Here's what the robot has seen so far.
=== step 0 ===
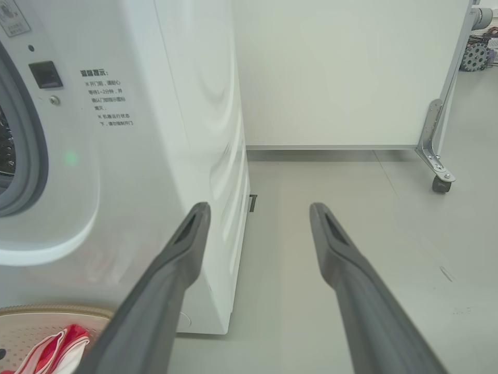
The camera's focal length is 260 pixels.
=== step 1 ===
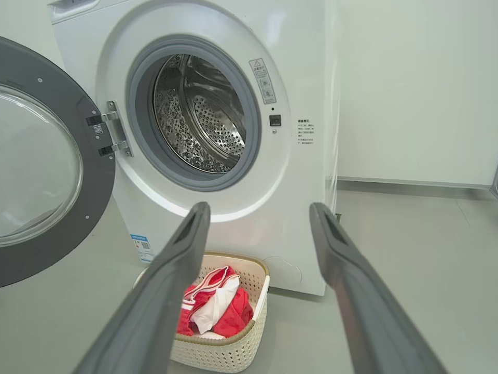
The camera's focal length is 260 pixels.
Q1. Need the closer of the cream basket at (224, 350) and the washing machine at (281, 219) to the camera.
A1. cream basket

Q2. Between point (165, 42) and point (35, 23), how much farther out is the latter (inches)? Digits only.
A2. 20.1

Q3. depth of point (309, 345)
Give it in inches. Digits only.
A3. 21.4

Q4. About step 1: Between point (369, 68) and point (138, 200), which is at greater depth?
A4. point (369, 68)

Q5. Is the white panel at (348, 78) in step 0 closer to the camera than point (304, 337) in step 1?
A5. no

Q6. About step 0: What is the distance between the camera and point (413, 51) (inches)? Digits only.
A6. 27.8

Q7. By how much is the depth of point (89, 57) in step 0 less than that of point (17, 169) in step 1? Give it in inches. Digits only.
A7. 9.8

